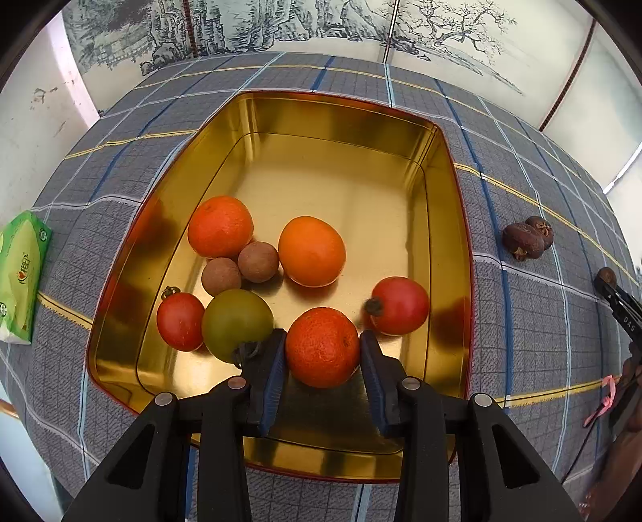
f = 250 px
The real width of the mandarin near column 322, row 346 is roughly 3.2 cm.
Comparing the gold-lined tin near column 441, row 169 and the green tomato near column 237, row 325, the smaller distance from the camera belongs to the green tomato.
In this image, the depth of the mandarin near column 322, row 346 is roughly 9.8 cm.
